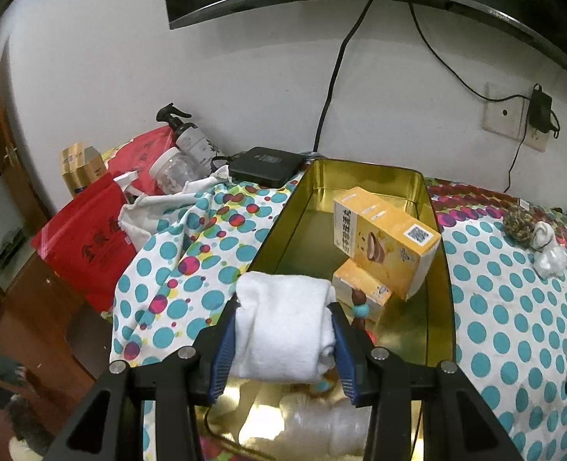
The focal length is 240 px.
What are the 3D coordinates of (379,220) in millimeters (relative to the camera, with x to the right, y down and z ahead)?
(68, -7, 160)

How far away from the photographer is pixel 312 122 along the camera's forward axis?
1.312ft

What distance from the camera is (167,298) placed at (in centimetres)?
23.0

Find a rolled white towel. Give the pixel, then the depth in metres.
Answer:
(283, 321), 0.100 metres

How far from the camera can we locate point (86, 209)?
0.26 m

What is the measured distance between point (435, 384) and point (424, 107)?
405 mm

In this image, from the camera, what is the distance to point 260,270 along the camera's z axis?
0.655 feet

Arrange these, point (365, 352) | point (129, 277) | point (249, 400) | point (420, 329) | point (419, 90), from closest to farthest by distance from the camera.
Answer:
point (365, 352) → point (249, 400) → point (420, 329) → point (129, 277) → point (419, 90)

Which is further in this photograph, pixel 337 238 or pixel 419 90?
pixel 419 90

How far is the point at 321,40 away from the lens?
297 mm

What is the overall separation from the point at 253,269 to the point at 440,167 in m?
0.39

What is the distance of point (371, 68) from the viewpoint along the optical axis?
30.3 cm

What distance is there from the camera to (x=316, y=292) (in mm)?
113

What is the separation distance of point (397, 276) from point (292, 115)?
35.2cm

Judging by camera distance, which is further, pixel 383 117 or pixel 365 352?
pixel 383 117

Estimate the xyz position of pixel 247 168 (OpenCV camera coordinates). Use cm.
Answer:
(-6.0, -10.5, 39.3)

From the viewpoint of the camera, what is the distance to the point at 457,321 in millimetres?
171

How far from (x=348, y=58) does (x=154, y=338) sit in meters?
0.46

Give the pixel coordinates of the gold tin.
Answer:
[441,246]
